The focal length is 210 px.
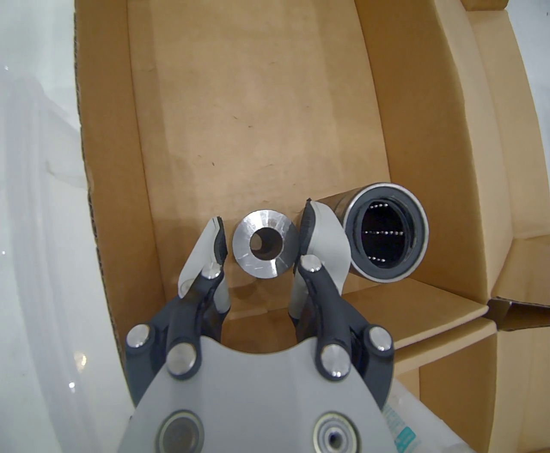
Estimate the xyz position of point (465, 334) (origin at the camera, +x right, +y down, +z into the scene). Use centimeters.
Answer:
(12.5, 7.3, 11.6)

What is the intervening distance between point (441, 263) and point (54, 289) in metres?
0.290

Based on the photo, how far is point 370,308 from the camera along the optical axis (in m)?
0.147

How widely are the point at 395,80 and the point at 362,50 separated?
0.048 meters

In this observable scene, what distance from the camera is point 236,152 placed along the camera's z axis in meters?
0.161

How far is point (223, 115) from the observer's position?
160 millimetres

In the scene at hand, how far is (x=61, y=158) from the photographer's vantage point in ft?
0.434

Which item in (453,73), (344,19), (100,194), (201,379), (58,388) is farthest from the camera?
(344,19)

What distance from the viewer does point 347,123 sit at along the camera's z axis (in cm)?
17.5

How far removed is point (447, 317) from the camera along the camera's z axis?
11.7 cm

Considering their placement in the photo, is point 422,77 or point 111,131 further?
point 422,77

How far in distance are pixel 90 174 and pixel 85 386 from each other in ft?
0.568

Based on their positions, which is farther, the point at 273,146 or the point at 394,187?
the point at 273,146

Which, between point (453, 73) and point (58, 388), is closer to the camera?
point (453, 73)

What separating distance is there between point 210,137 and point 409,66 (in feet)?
0.533

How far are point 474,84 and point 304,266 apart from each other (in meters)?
0.188

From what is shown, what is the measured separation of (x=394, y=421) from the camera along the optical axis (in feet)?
0.372

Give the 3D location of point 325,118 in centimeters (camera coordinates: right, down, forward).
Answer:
(5.0, -8.5, 17.2)

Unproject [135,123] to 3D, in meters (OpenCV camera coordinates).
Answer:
(-0.094, -0.068, 0.145)

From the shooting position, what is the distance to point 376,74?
175mm

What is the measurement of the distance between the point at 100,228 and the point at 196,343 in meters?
0.069

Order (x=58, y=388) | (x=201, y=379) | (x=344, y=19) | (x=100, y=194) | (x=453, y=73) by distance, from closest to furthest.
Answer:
(x=201, y=379) → (x=100, y=194) → (x=453, y=73) → (x=58, y=388) → (x=344, y=19)

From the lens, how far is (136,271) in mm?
116
